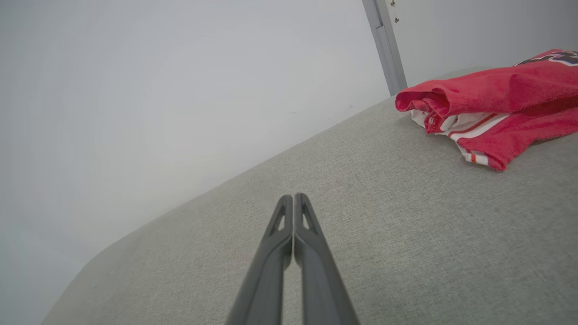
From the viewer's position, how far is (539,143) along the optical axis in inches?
7.84

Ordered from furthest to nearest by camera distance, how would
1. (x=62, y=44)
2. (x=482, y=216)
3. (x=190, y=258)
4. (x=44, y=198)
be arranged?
(x=44, y=198)
(x=62, y=44)
(x=190, y=258)
(x=482, y=216)

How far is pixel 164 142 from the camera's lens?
2.011 feet

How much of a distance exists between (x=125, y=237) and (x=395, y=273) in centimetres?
62.2

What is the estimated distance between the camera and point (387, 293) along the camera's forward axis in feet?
0.56

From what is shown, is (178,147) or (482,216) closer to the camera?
(482,216)

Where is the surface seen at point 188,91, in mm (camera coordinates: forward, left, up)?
(557, 247, 174)

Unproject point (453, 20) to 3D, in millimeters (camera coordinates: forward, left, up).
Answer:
(563, -433, 365)

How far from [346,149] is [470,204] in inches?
6.90

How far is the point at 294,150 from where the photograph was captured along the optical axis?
42.6cm

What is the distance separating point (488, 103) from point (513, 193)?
0.09 m

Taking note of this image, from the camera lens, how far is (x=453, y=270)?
161mm

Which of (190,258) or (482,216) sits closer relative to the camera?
(482,216)

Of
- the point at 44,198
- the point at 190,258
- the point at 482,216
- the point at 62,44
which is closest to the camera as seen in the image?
the point at 482,216

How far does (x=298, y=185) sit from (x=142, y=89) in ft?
1.57

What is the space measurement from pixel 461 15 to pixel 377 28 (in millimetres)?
232

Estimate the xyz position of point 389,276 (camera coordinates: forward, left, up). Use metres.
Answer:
(0.179, -0.083, -0.095)

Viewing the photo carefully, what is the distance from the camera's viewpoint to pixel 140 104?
0.56 metres

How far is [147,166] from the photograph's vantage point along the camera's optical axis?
638 mm

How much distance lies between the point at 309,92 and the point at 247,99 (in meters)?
0.16

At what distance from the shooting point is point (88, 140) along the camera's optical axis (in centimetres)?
59.0

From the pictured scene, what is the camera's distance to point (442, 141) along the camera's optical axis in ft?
0.86

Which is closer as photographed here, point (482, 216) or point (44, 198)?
point (482, 216)
